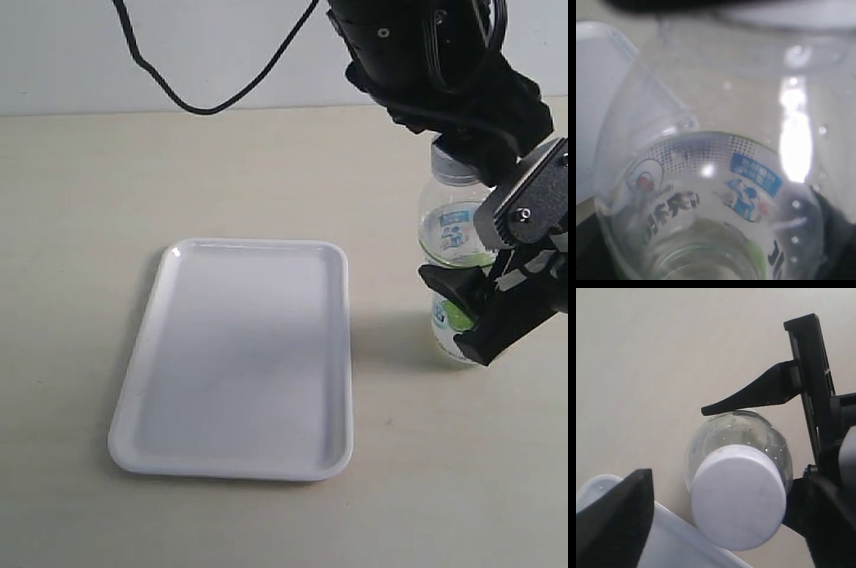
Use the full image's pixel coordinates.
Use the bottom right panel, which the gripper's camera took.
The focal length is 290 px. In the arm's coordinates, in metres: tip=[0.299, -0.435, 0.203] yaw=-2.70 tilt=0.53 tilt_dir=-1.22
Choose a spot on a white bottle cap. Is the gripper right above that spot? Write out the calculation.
White bottle cap: pixel (738, 496)
Going straight down, the gripper lands at: (731, 491)
Offset right in the image ≈ 0.003 m
Offset up in the image ≈ -0.001 m
Image right, in the arm's axes = (cos(yaw), sin(yaw)) = (cos(-2.70), sin(-2.70)) = (-0.904, -0.427)
Image up, in the arm's axes = (-sin(yaw), cos(yaw)) = (0.427, -0.904)
Move = offset right × image right + offset up × image up = 0.003 × (-0.904, -0.427) + (-0.001) × (0.427, -0.904) = (-0.003, 0.000) m
Target = tip + move = (0.299, -0.435) + (-0.003, 0.000) = (0.296, -0.435) m
Length of the move = √((-0.003)² + 0.000²) = 0.003 m
Lined up (within 0.02 m)? 0.003 < 0.02, so yes
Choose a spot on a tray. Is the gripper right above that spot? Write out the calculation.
Tray: pixel (597, 486)
Going straight down, the gripper lands at: (731, 491)
Offset right in the image ≈ -0.139 m
Offset up in the image ≈ -0.013 m
Image right, in the arm's axes = (cos(yaw), sin(yaw)) = (cos(-2.70), sin(-2.70)) = (-0.904, -0.427)
Image up, in the arm's axes = (-sin(yaw), cos(yaw)) = (0.427, -0.904)
Move = offset right × image right + offset up × image up = -0.139 × (-0.904, -0.427) + (-0.013) × (0.427, -0.904) = (0.120, 0.071) m
Target = tip + move = (0.299, -0.435) + (0.120, 0.071) = (0.419, -0.364) m
Length of the move = √(0.120² + 0.071²) = 0.139 m
Lined up (within 0.02 m)? 0.139 ≥ 0.02, so no
